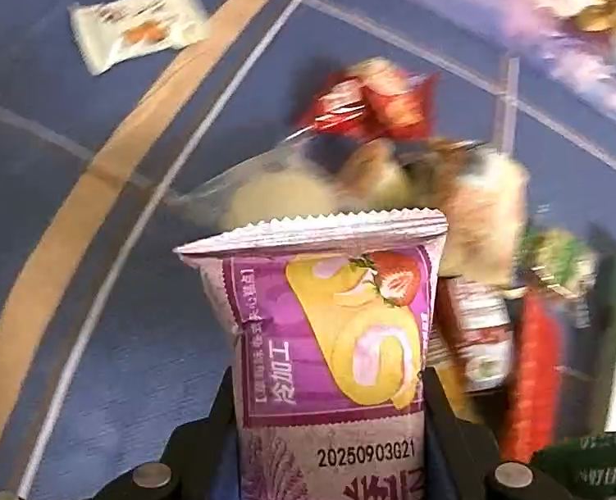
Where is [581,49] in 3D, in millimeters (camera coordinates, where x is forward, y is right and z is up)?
(405, 260, 193)

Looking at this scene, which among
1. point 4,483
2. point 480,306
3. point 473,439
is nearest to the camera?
point 473,439

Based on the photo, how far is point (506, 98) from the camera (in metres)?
0.399

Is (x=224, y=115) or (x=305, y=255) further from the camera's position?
(x=224, y=115)

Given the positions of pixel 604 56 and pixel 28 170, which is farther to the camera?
pixel 604 56

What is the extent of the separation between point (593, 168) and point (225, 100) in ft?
1.049

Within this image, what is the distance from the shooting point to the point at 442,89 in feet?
1.238

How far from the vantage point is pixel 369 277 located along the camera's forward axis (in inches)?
4.15

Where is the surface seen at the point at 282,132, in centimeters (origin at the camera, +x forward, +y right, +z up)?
(31.1, -1.6, 7.4)

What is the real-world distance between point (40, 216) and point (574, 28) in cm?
46.1

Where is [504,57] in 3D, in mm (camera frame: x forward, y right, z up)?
(430, 187, 184)

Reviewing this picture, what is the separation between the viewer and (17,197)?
243mm

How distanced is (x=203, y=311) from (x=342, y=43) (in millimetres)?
240

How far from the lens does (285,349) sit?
0.098m

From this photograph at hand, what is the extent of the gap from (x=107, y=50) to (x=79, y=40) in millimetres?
34

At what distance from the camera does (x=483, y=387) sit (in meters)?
0.247

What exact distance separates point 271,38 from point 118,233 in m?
0.192

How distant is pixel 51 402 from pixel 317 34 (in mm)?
315

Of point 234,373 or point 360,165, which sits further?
point 360,165

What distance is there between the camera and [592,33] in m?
0.389

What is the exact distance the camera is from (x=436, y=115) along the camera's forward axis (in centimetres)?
36.1

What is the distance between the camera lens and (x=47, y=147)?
261mm

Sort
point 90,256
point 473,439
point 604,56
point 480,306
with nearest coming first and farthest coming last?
point 473,439
point 90,256
point 480,306
point 604,56
